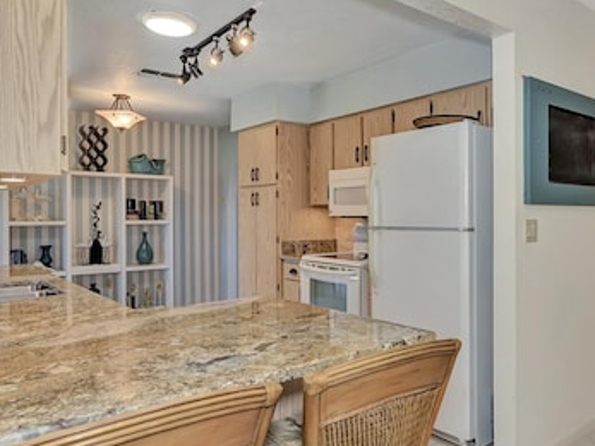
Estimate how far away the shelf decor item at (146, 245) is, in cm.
539.1
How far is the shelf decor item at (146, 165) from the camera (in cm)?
536.7
